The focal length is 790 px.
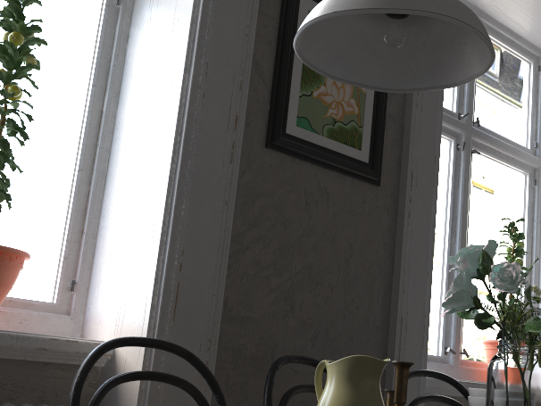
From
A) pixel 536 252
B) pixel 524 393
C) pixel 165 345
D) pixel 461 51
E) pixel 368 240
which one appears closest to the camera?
pixel 524 393

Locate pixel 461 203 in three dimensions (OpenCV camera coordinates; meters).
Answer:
(0.91, 0.00, 3.70)

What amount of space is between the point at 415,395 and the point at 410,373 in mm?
258

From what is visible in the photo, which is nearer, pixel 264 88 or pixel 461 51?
pixel 461 51

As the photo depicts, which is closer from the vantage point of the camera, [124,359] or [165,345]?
[165,345]

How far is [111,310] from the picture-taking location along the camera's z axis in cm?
232

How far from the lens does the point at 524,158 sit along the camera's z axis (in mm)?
4093

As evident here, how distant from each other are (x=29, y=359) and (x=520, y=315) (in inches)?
52.4

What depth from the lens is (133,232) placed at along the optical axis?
7.61ft

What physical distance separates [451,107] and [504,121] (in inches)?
275

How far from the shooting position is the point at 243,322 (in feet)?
7.72

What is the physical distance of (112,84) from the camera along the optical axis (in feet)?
8.47

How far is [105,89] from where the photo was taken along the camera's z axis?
8.50 ft

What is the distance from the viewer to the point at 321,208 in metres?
2.60

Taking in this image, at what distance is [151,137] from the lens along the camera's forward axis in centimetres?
237

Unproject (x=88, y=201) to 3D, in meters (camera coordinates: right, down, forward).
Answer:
(-0.55, -0.01, 2.51)

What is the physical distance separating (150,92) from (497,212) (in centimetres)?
834

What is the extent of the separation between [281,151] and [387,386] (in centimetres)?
90

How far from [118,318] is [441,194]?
7508 millimetres

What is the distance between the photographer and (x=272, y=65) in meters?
2.53

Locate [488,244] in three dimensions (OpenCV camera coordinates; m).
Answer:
(0.42, 0.08, 1.50)

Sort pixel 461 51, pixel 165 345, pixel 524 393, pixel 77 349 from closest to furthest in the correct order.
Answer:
pixel 524 393, pixel 461 51, pixel 165 345, pixel 77 349

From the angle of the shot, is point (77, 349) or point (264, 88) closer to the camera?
point (77, 349)
